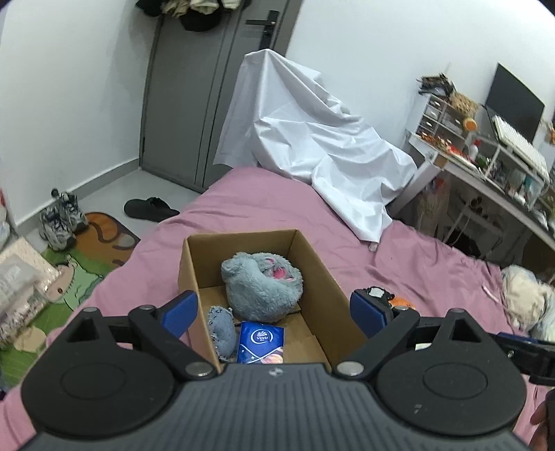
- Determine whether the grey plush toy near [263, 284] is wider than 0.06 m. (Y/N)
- Y
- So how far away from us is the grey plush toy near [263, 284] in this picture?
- Close to 0.288 m.
